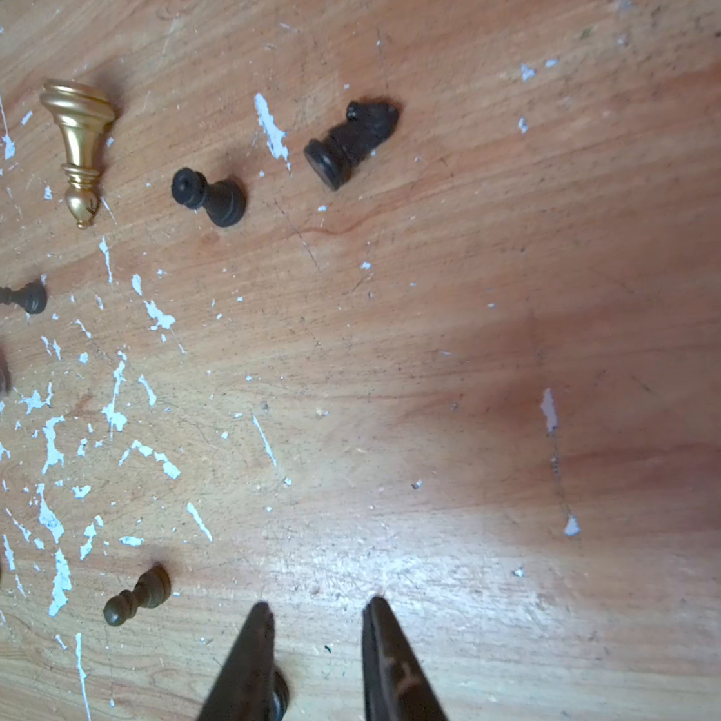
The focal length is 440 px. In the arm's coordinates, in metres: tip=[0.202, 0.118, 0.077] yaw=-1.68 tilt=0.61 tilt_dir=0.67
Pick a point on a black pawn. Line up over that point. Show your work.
Black pawn: at (195, 194)
Spot straight below the gripper: (407, 522)
Error right in the picture ≈ -0.071 m
Error up in the picture ≈ 0.109 m
Picture right, in the arm's axes = (cos(yaw), sin(yaw)) = (cos(-1.68), sin(-1.68)) = (-0.109, -0.994)
Picture up, in the arm's axes = (-sin(yaw), cos(yaw)) = (0.994, -0.109)
Move = error right × picture right + error up × picture up = -0.071 × (-0.109, -0.994) + 0.109 × (0.994, -0.109) = (0.116, 0.059) m
New position = tip + move = (0.202, 0.118) + (0.116, 0.059) = (0.318, 0.177) m
Length of the move = √(0.116² + 0.059²) = 0.130 m
Lined up already (within 0.02 m)? 0.130 ≥ 0.02, so no
